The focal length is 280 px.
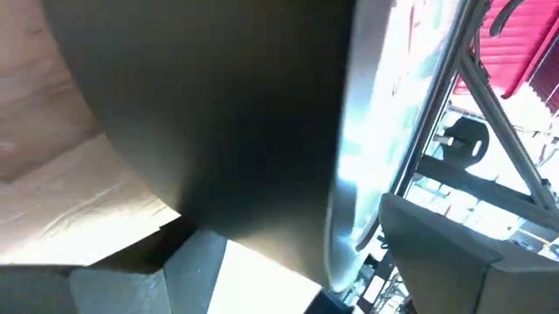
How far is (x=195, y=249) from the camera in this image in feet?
0.23

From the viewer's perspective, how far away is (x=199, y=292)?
7.5 centimetres

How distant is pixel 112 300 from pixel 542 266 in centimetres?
7.9

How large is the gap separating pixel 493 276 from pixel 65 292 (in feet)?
0.24

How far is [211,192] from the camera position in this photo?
2.53 inches

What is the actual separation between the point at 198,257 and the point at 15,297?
4.0cm

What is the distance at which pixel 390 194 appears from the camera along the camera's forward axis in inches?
4.02

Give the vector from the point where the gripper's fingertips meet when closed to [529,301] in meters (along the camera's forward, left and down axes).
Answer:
(-0.060, -0.033, 0.006)

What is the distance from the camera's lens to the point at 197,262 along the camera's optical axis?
0.239ft

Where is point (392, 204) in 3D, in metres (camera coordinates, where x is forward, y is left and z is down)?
(0.095, -0.037, 0.015)

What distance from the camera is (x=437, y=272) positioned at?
7.3 cm

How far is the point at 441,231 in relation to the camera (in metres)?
0.07

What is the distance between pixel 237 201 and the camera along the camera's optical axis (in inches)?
2.50

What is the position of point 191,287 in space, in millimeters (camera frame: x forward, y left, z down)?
(69, 22, 31)

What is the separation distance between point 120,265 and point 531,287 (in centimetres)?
7.5

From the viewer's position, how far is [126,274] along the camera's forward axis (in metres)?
0.04

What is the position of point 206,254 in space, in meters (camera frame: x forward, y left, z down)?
(0.078, 0.021, 0.026)
